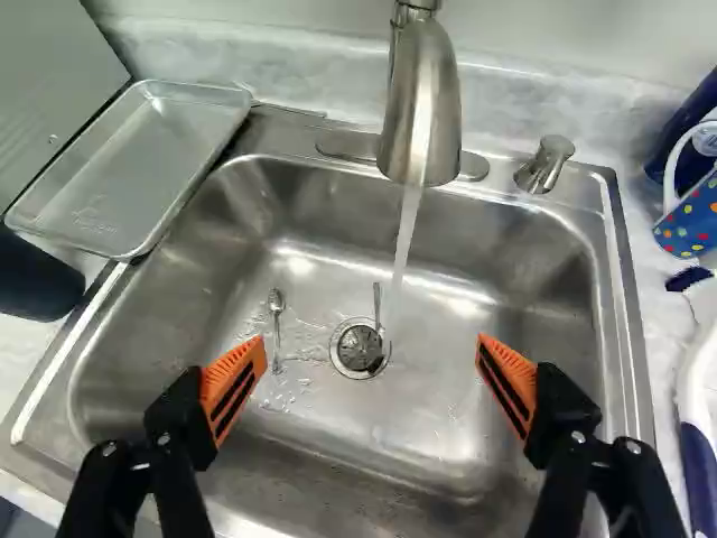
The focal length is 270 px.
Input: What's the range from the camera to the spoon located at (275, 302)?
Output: Approximately 51.4 cm
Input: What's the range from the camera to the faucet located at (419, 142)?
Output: Approximately 15.0 cm
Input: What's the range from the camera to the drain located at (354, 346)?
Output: Approximately 49.9 cm
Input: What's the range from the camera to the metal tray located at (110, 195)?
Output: Approximately 37.1 cm
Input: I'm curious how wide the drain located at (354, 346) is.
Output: Approximately 9.6 cm
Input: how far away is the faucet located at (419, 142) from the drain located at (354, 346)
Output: Approximately 40.7 cm
